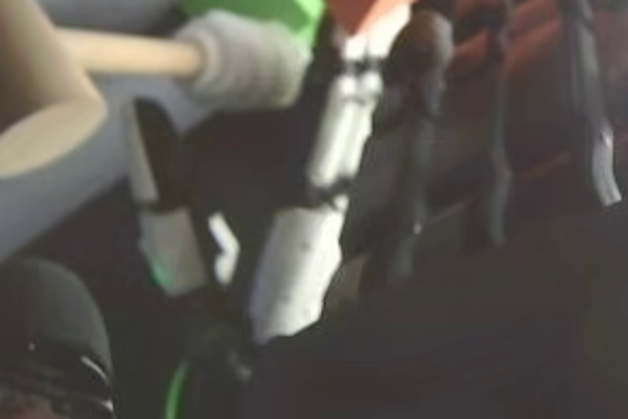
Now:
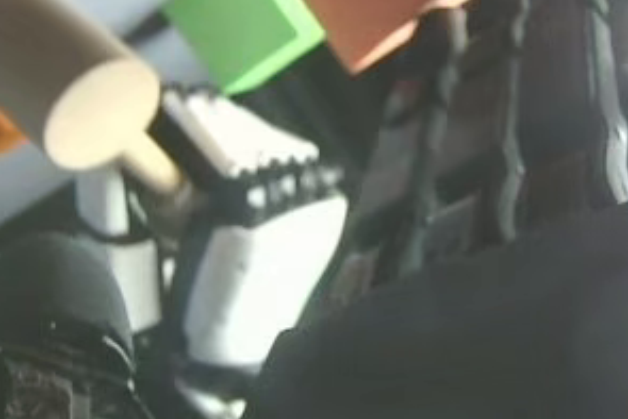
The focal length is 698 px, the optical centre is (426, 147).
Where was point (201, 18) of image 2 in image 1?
[217, 9]
